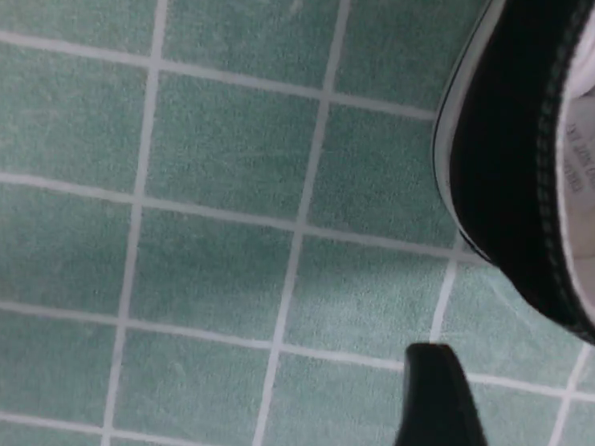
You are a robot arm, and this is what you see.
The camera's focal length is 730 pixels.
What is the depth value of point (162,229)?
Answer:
212 millimetres
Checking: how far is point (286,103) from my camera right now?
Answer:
202 millimetres
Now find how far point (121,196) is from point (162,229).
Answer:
15 millimetres
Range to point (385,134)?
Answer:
205 millimetres
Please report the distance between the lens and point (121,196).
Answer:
209 millimetres
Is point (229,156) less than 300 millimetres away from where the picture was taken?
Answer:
yes
